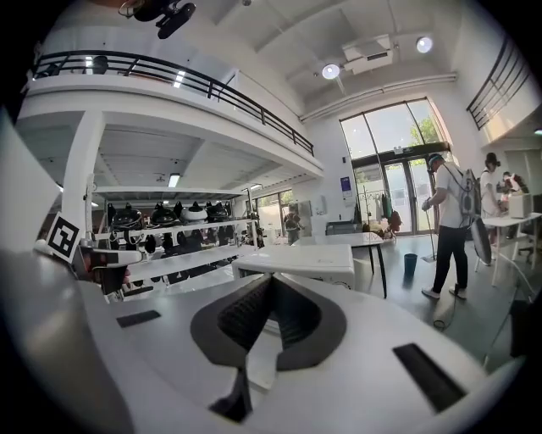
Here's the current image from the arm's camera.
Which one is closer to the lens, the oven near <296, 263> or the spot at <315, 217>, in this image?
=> It looks like the oven near <296, 263> is nearer.
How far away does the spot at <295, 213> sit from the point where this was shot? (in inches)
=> It's about 183.0in away.
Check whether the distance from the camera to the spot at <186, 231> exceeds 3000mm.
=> No
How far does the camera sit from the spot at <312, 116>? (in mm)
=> Its depth is about 3801mm.
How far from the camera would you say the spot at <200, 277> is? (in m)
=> It's roughly 1.757m from the lens.
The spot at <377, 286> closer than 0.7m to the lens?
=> No
